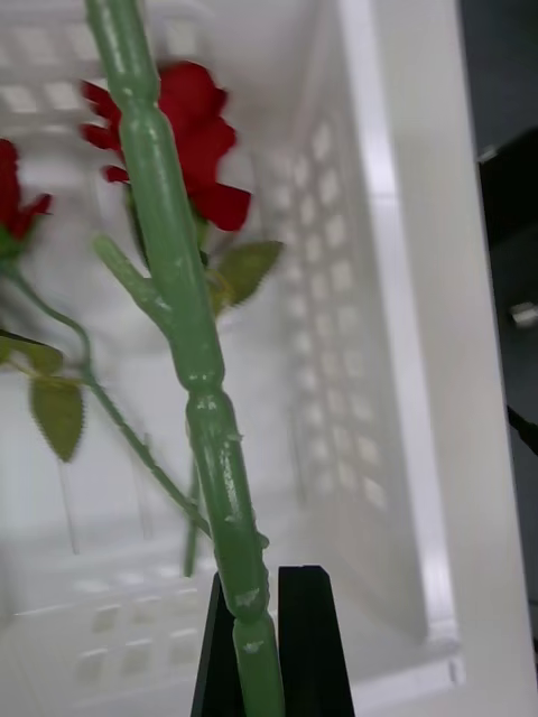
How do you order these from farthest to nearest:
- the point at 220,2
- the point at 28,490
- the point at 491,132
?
the point at 491,132 → the point at 28,490 → the point at 220,2

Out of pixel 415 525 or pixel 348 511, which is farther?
pixel 348 511

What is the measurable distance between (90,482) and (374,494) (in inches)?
7.20

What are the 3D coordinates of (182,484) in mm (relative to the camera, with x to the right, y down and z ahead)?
(-55, 84, 298)

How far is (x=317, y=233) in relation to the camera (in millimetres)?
278

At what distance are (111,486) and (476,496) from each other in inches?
10.66

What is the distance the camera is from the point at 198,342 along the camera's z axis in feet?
0.222

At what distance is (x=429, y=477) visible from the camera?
0.707 ft

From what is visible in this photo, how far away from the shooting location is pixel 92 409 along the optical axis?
0.955ft

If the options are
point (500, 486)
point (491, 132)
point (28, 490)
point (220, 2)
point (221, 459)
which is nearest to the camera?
point (221, 459)

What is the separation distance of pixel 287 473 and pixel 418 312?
153 millimetres

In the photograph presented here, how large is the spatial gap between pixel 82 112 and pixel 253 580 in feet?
1.000

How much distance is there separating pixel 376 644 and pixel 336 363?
15.4 centimetres

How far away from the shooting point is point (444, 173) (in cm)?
33.0

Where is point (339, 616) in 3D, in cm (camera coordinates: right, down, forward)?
(4.3, 14.5, 24.7)

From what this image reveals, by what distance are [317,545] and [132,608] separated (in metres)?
0.128

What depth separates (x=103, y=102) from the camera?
0.255m

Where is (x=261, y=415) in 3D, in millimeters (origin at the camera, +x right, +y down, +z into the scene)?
(-1, 38, 306)

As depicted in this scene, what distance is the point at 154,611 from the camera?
276 mm

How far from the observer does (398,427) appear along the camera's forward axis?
21.6cm

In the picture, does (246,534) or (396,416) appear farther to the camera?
(396,416)

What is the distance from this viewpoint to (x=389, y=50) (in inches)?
12.70
